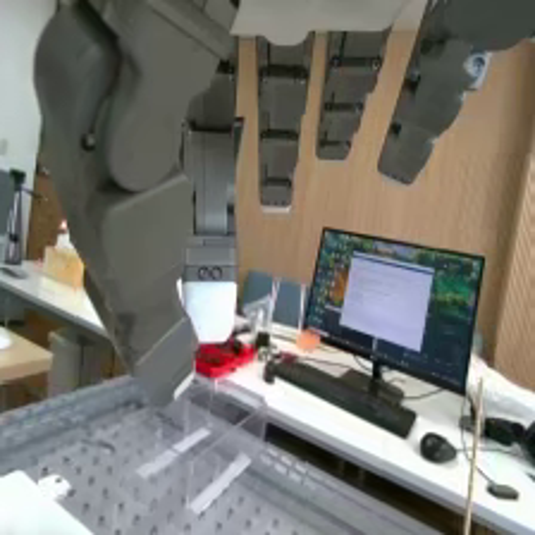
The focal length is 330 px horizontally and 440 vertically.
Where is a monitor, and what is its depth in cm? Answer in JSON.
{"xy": [409, 309], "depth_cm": 105.7}
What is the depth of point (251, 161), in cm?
324.9
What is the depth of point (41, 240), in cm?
373.1
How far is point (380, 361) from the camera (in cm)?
107.6
